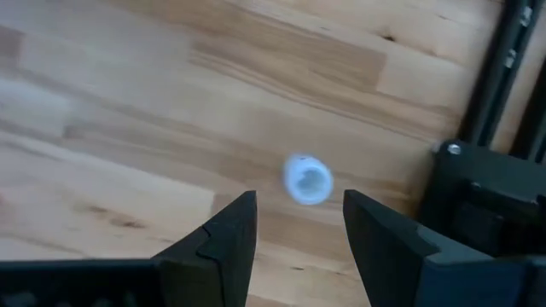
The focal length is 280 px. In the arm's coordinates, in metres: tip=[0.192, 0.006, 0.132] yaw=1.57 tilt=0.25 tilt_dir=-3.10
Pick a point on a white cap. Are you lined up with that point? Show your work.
White cap: at (308, 175)
Spot straight below the gripper: (291, 156)
Error right in the picture: about 0.010 m
Error up in the picture: about -0.007 m
Picture right, in the arm's axes = (cos(yaw), sin(yaw)) = (cos(1.57), sin(1.57)) = (0.001, 1.000)
Picture up, in the arm's axes = (-sin(yaw), cos(yaw)) = (-1.000, 0.001)
Move = error right * picture right + error up * picture up = 0.010 * (0.001, 1.000) + (-0.007) * (-1.000, 0.001) = (0.007, 0.010) m
Goal = tip + move = (0.192, 0.006) + (0.007, 0.010) = (0.199, 0.016) m
Length of the move = sqrt(0.007^2 + 0.010^2) = 0.012 m
Lined up (within 0.02 m)? 0.012 < 0.02, so yes
